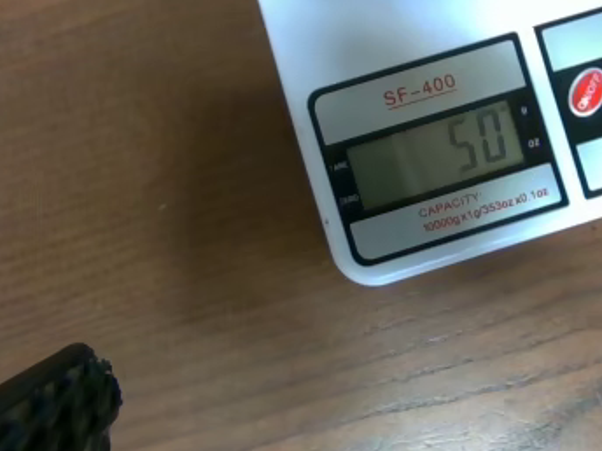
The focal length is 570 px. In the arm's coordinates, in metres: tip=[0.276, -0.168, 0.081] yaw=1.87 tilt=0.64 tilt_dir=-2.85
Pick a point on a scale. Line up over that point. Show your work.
Scale: at (525, 49)
Spot straight below the gripper: (363, 331)
Offset right in the image ≈ 0.049 m
Offset up in the image ≈ 0.087 m
Image right, in the arm's axes = (cos(yaw), sin(yaw)) = (cos(1.87), sin(1.87)) = (-0.295, 0.956)
Image up, in the arm's axes = (-sin(yaw), cos(yaw)) = (-0.956, -0.295)
Move = offset right × image right + offset up × image up = 0.049 × (-0.295, 0.956) + 0.087 × (-0.956, -0.295) = (-0.098, 0.021) m
Goal = tip + move = (0.276, -0.168) + (-0.098, 0.021) = (0.178, -0.147) m
Distance to move = √((-0.098)² + 0.021²) = 0.100 m
Lined up to begin with (within 0.02 m)? 0.100 ≥ 0.02, so no
